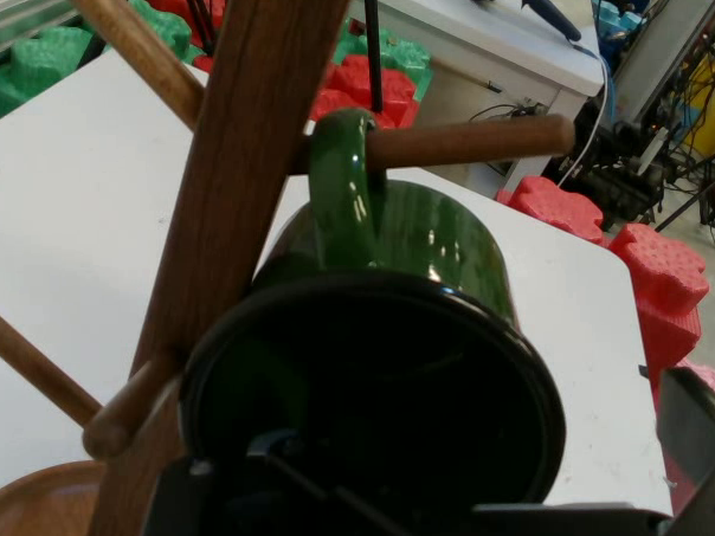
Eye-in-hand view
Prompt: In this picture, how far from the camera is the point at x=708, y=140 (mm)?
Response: 3043 mm

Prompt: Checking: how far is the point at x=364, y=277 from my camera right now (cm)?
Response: 15 cm

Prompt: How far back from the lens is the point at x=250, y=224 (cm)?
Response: 17 cm

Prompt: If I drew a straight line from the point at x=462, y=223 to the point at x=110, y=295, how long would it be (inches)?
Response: 14 in

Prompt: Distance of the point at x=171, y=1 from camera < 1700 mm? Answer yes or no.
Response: yes

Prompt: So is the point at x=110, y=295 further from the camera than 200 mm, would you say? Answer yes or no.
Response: yes

